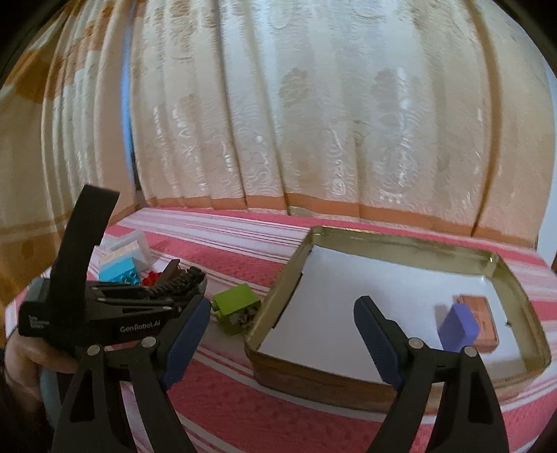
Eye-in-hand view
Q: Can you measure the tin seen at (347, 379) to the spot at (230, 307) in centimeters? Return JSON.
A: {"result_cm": 12.1}
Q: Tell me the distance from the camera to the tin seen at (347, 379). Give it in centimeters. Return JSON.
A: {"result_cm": 9.9}
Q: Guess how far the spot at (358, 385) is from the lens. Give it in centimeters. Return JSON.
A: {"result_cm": 9.6}
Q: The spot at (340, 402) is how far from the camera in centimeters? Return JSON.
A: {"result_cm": 11.5}
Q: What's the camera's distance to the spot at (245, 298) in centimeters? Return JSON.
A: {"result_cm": 19.6}
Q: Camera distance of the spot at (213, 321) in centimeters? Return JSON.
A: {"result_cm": 20.7}
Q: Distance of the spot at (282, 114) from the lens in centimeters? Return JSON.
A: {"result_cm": 38.1}
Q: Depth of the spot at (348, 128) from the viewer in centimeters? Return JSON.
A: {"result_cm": 32.4}
